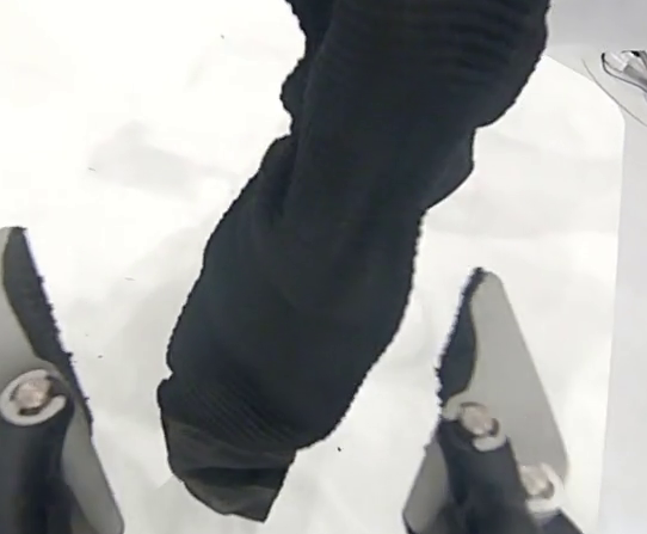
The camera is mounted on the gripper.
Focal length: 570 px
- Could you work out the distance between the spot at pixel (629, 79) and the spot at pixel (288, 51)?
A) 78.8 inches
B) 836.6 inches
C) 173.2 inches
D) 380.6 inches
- A
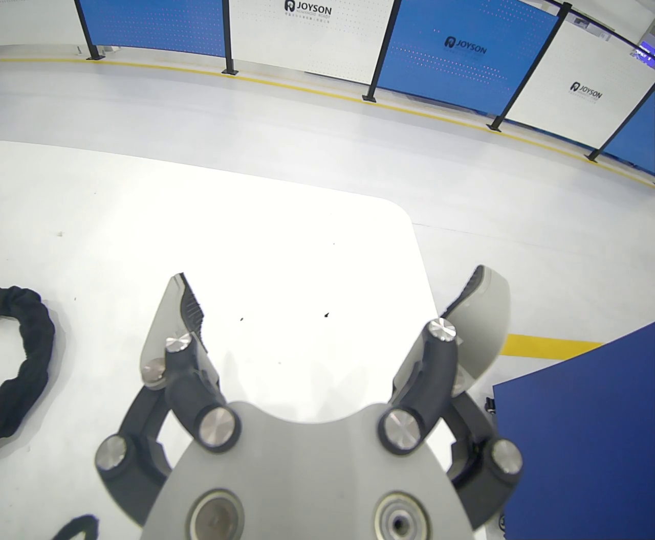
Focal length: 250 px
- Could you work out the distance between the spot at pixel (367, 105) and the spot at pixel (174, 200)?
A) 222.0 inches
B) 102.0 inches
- B
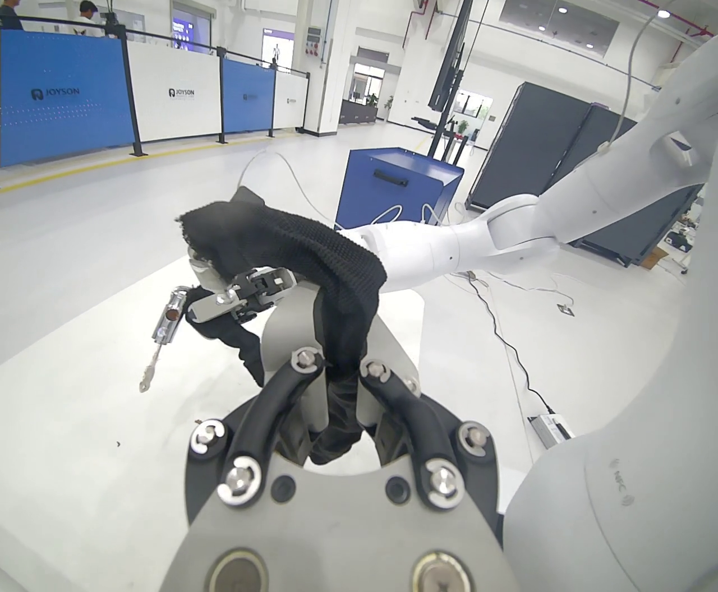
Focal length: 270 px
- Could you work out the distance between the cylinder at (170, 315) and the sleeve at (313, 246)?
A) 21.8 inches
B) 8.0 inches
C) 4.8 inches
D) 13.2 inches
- B
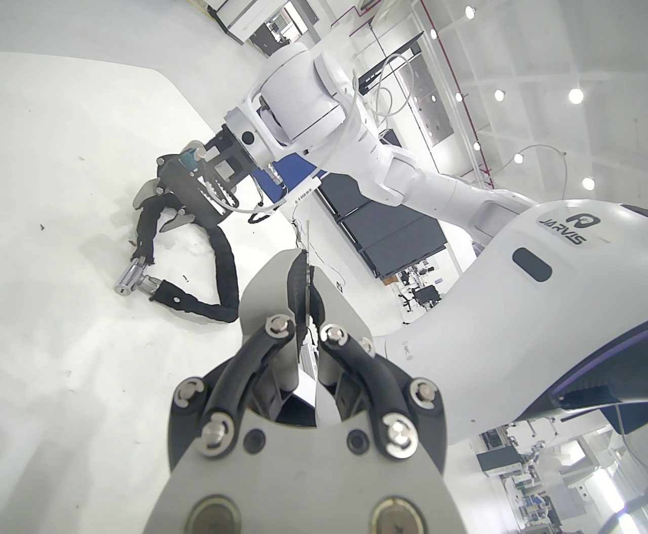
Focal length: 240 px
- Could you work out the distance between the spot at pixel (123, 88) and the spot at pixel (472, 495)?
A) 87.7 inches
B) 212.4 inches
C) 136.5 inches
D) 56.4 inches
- B
